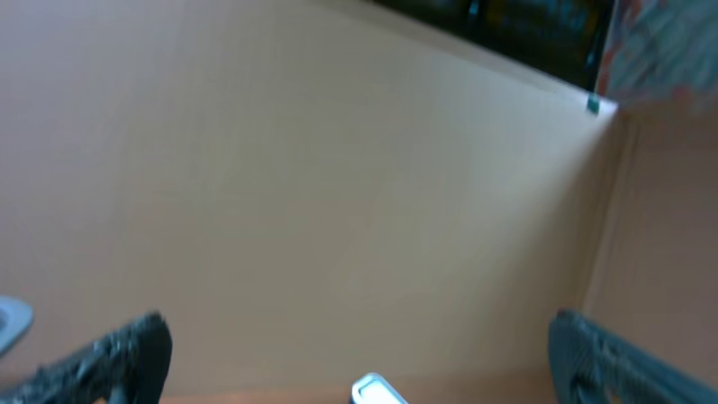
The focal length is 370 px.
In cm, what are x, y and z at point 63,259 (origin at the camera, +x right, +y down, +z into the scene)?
(-46.9, 9.1, 57.0)

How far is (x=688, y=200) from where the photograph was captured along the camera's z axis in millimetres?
817

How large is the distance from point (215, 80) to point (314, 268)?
385 mm

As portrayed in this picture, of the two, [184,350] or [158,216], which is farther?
[184,350]

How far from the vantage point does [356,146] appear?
70.6cm

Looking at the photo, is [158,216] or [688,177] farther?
[688,177]

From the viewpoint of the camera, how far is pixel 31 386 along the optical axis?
5.8 cm

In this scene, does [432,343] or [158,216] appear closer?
[158,216]

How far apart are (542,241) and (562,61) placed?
566mm

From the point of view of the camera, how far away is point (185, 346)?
0.662m

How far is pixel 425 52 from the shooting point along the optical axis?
72.1 centimetres

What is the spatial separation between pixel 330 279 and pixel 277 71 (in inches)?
16.05

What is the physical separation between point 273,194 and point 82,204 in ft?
0.969

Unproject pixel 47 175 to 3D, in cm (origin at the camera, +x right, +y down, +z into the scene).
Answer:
(-47.1, -4.1, 54.4)

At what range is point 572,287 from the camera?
0.998m

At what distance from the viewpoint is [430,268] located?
81.9cm

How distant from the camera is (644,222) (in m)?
0.900

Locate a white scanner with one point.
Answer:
(377, 389)
